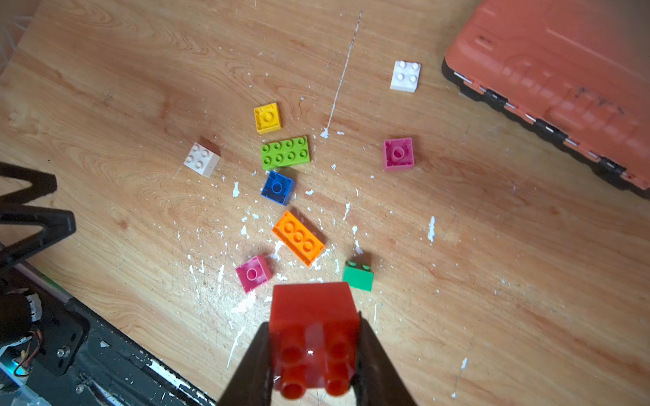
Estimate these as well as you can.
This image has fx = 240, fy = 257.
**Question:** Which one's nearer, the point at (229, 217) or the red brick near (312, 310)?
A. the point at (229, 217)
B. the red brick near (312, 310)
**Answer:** B

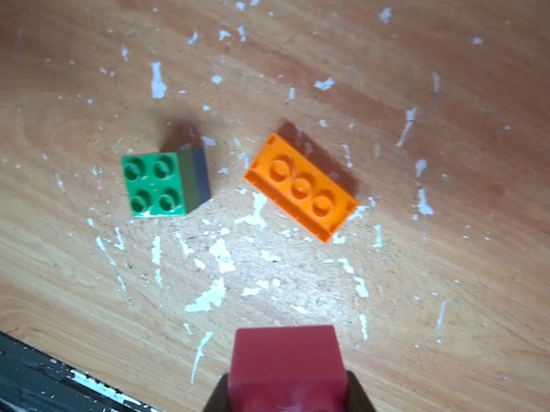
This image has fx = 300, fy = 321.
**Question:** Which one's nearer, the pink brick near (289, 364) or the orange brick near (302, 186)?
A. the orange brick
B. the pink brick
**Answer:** B

